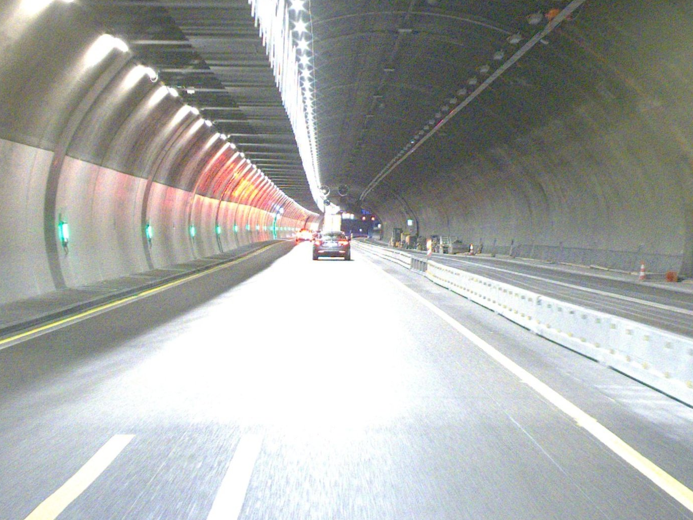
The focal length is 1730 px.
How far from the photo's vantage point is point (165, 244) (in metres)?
59.4

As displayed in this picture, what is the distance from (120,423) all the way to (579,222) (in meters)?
65.6

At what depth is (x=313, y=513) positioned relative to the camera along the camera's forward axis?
925 cm

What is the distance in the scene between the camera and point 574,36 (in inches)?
1952

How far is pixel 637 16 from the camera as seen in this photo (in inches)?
1646

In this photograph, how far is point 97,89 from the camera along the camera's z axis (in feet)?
120

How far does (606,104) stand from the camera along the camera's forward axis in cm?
5651

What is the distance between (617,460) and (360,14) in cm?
4193

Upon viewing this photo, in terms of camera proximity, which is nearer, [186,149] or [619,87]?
[619,87]

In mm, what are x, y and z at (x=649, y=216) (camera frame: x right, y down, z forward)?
(10507, -1518, 59917)

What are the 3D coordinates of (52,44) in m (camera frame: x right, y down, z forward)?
(-5.06, -3.68, 29.70)

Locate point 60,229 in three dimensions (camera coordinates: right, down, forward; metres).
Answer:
(-6.20, -0.66, 37.49)

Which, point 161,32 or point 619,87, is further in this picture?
point 619,87

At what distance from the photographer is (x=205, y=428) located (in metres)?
13.0

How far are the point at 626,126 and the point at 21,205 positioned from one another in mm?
27955

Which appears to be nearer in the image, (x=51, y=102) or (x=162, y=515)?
(x=162, y=515)

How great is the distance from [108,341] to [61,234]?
15.1 metres

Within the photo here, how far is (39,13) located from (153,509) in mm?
19115

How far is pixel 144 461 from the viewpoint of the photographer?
1121 cm

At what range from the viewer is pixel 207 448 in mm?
11874

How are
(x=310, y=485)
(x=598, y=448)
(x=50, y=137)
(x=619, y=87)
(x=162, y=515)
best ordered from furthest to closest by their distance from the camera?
(x=619, y=87) > (x=50, y=137) > (x=598, y=448) > (x=310, y=485) > (x=162, y=515)

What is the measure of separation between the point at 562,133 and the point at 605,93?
14171mm

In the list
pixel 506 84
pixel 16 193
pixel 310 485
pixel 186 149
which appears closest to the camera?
pixel 310 485
